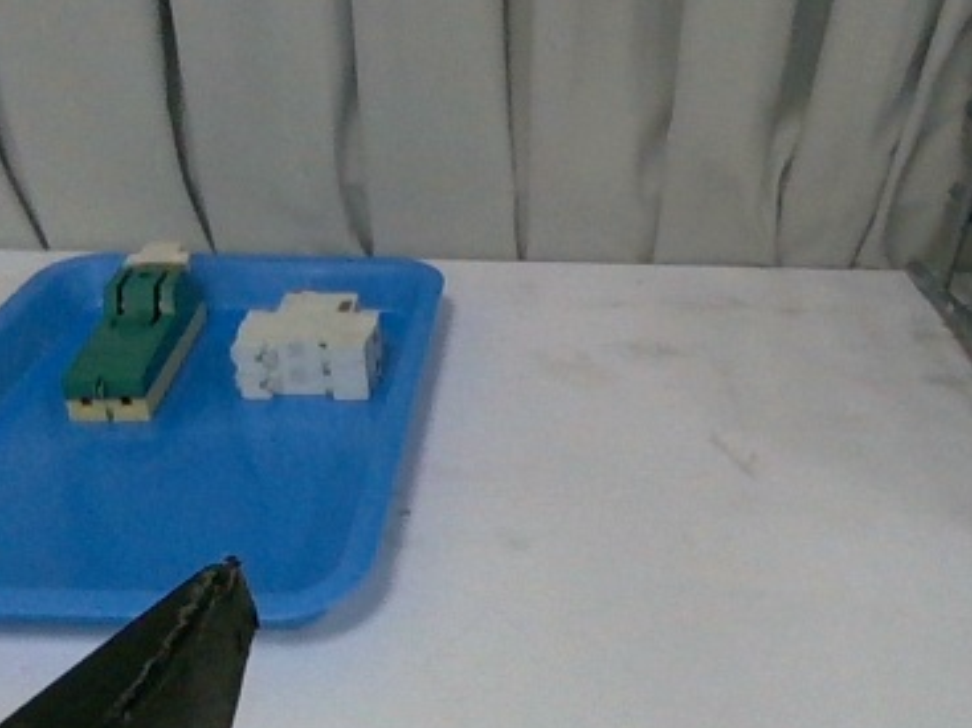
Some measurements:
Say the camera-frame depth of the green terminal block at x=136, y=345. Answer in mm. That's 594 mm.
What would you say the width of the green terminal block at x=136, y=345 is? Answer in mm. That'd be about 53 mm.
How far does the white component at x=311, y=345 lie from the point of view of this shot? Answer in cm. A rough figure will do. About 58 cm from the camera.
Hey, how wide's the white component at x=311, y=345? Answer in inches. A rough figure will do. I'd say 3 in.
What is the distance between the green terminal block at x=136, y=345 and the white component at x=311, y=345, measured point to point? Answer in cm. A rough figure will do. approx 10 cm
